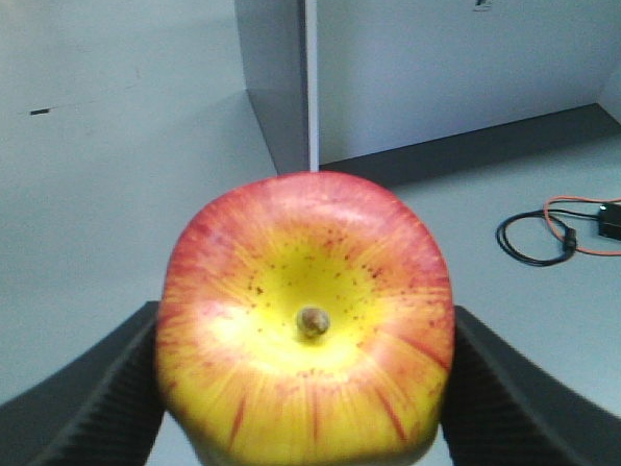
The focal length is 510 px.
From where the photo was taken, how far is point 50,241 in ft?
4.73

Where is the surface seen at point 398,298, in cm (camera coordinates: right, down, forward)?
(1.8, 1.4, 10.8)

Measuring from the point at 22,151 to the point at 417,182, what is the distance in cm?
127.5

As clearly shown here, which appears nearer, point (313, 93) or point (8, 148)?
point (313, 93)

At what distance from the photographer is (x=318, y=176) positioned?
136mm

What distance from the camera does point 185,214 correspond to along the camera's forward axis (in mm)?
1499

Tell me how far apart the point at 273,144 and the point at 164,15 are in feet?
3.55

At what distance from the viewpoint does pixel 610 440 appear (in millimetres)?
73

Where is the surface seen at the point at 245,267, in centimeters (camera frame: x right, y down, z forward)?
(-1.4, 0.7, 10.7)

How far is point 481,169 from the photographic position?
1602mm

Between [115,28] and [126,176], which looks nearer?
[126,176]

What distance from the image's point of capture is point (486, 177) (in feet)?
5.18

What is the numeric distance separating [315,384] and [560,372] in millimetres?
1252

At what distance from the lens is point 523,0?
54.39 inches

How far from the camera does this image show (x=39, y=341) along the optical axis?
4.120 ft

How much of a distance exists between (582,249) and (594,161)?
1.232 feet

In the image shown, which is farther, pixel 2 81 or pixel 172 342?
pixel 2 81

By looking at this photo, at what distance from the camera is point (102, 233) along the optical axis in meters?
1.46

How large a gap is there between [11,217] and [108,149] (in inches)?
13.96

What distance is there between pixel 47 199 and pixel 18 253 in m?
0.20

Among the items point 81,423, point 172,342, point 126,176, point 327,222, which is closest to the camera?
point 327,222

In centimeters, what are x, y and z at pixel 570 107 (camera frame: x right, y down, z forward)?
(89.8, -43.4, 178.1)

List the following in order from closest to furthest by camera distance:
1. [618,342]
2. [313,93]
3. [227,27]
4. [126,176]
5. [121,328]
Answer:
[121,328]
[313,93]
[618,342]
[126,176]
[227,27]
